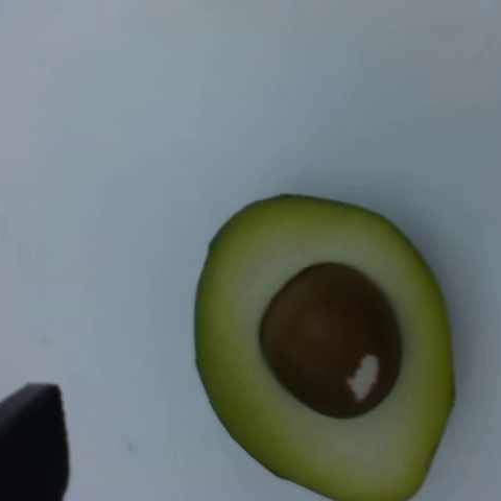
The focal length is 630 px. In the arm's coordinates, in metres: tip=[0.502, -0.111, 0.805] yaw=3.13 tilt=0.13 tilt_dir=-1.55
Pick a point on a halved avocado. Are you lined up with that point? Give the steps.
Halved avocado: pixel (323, 344)
Spot straight below the gripper: (315, 343)
Gap right in the picture ~ 0.001 m
Gap up in the picture ~ -0.001 m
Picture right, in the arm's axes = (cos(yaw), sin(yaw)) = (cos(3.13), sin(3.13)) = (-1.000, 0.012)
Picture up, in the arm's axes = (-sin(yaw), cos(yaw)) = (-0.012, -1.000)
Move = gap right * picture right + gap up * picture up = 0.001 * (-1.000, 0.012) + (-0.001) * (-0.012, -1.000) = (-0.001, 0.001) m
Goal = tip + move = (0.502, -0.111) + (-0.001, 0.001) = (0.501, -0.110) m
Length of the move = sqrt((-0.001)**2 + 0.001**2) = 0.001 m
Lined up (within 0.02 m)? 0.001 < 0.02, so yes
